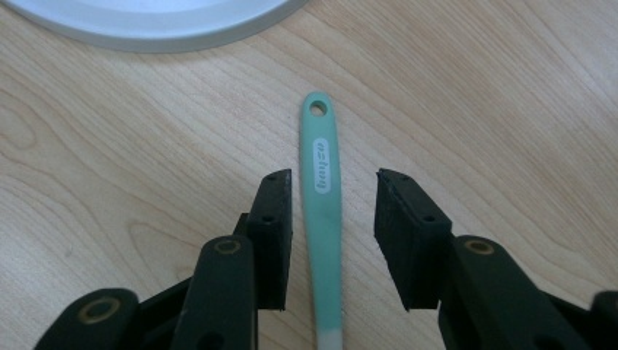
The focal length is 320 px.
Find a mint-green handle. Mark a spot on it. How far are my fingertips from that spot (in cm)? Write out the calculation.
Where the fingertips would meet: pixel (333, 193), depth: about 11.2 cm
Mint-green handle: pixel (321, 171), depth: about 14.1 cm
Ahead = object depth - fingertip depth = 14.1 - 11.2 = 2.9 cm
Right of the fingertips: about -0.3 cm
Down from the fingertips: about -0.8 cm
Distance = sqrt(ahead^2 + right^2 + down^2) = sqrt(2.9^2 + (-0.3)^2 + (-0.8)^2) = 3.0 cm
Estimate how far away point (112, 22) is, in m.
0.135
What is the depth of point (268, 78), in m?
0.150
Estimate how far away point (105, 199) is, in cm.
13.7
